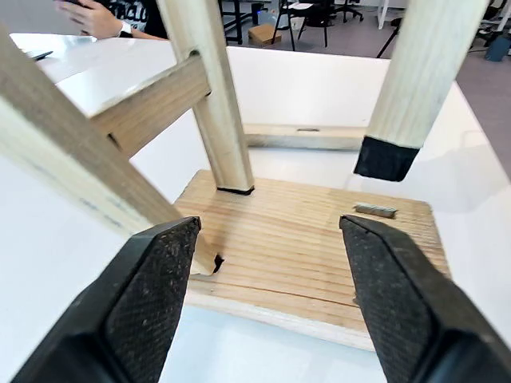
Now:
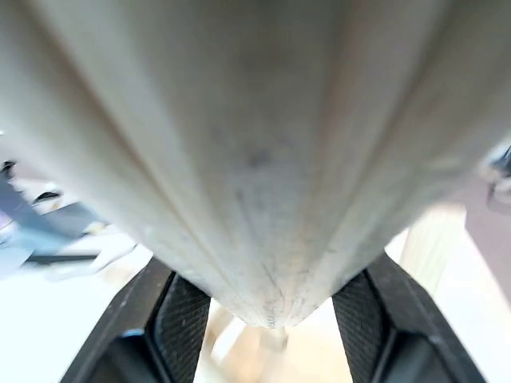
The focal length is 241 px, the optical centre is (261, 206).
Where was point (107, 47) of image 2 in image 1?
out of view
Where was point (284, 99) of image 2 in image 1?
out of view
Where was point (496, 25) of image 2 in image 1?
out of view
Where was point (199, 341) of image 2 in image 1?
on the gripper
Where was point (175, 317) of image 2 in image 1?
on the gripper
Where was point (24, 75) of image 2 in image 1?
out of view
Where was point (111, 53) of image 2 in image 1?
out of view
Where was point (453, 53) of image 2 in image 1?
out of view
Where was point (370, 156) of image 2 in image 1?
out of view
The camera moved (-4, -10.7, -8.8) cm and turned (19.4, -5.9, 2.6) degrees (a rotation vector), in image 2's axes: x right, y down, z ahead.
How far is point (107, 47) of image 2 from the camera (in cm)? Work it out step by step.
In image 1: out of view, so can't triangulate
Estimated depth ≈ 2.9 cm
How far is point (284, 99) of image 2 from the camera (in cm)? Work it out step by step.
In image 1: out of view, so can't triangulate
Estimated depth ≈ 3.2 cm
